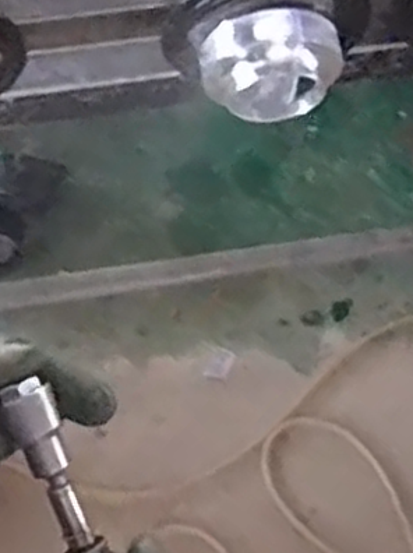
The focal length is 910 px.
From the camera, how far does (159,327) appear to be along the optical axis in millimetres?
1751

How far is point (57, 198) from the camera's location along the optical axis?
1.484m

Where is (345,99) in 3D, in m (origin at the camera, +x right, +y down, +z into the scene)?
(0.267, -0.341, 1.766)

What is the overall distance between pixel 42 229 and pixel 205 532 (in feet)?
1.769

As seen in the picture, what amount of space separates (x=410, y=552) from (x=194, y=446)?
1.162ft

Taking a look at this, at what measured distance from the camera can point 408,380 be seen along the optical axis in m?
1.523

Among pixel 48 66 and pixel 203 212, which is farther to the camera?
pixel 203 212

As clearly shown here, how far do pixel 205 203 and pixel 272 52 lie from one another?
1.196m

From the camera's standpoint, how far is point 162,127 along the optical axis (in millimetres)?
1767

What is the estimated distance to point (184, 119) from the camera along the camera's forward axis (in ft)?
5.776

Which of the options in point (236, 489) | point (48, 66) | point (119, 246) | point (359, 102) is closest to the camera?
point (48, 66)

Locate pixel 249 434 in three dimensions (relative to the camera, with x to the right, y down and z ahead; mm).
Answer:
(64, 241, 1432)

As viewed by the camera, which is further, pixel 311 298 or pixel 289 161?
pixel 289 161

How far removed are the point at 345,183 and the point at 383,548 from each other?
2.279ft

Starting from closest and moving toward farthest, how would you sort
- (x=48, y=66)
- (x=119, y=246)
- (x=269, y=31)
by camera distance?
1. (x=269, y=31)
2. (x=48, y=66)
3. (x=119, y=246)

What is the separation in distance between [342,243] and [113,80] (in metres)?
0.710

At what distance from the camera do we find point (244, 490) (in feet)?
4.741

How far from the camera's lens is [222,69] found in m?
0.604

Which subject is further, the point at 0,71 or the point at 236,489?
the point at 236,489

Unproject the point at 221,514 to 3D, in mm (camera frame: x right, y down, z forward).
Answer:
(21, 365, 1446)

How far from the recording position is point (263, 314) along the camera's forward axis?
1.614 meters

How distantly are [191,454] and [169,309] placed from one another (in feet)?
1.142

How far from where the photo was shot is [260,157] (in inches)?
70.29
